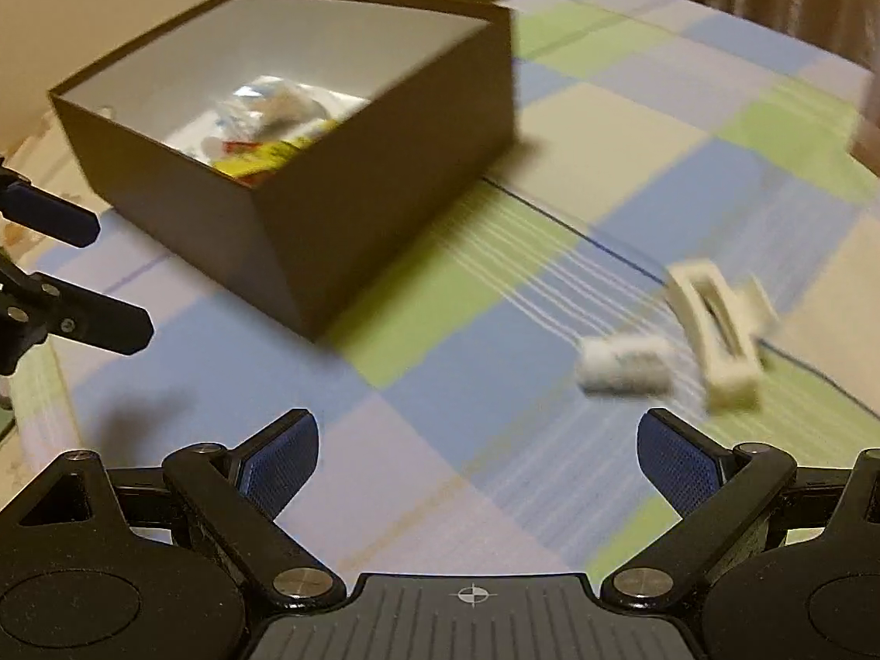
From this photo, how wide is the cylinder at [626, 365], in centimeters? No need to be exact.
5 cm.

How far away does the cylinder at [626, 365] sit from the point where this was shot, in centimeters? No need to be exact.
29 cm.

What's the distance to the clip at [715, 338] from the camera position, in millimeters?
287 mm.

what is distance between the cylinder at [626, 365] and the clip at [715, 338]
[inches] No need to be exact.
2 in.

